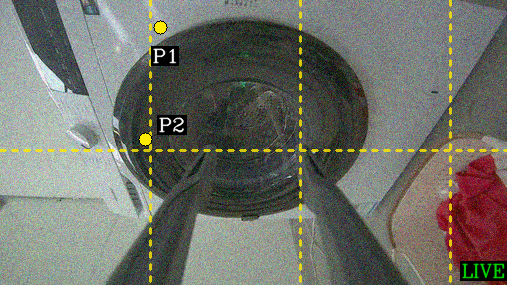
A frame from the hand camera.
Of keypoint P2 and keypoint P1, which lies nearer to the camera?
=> keypoint P1
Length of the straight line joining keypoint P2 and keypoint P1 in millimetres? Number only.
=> 197
